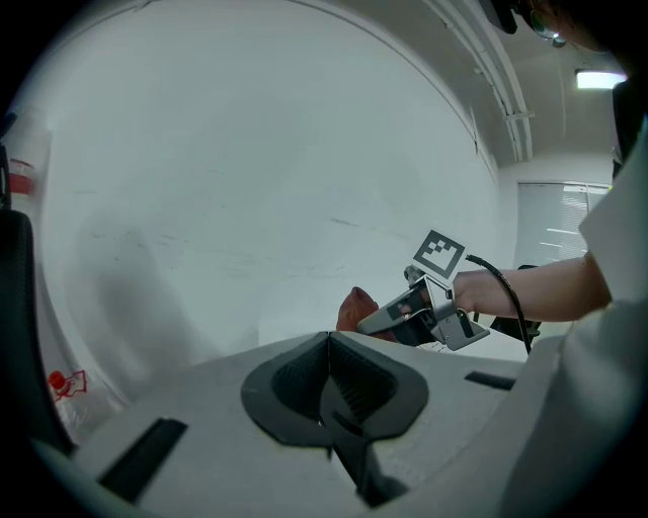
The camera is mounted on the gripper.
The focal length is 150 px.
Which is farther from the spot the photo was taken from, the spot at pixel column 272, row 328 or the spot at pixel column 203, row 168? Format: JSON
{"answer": "spot at pixel column 272, row 328"}
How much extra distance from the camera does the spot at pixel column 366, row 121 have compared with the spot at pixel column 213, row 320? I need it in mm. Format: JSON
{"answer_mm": 74}
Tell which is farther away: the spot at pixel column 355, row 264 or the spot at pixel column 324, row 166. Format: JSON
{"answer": "spot at pixel column 355, row 264"}
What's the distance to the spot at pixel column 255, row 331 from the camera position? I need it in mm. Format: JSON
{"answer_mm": 375}
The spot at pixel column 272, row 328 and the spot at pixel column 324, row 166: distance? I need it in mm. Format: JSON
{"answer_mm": 461}
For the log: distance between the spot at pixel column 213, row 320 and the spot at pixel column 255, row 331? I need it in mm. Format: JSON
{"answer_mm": 117}
